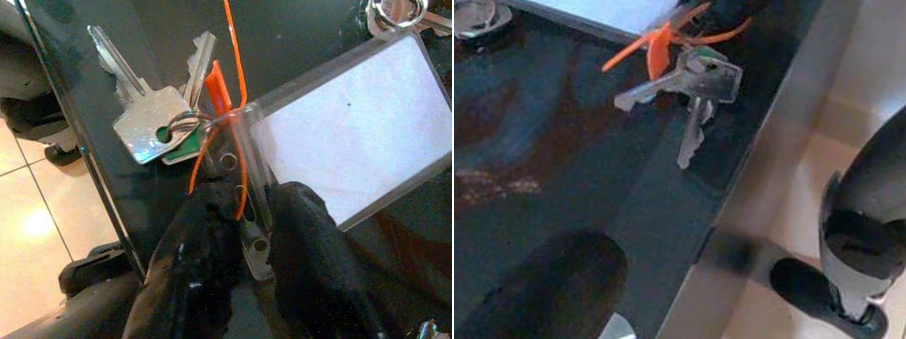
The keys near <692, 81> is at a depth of 22.1 cm.
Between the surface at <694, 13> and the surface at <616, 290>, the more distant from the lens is the surface at <694, 13>.
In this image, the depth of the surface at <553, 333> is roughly 7.0 cm.
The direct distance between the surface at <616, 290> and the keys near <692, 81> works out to 13.7 cm.
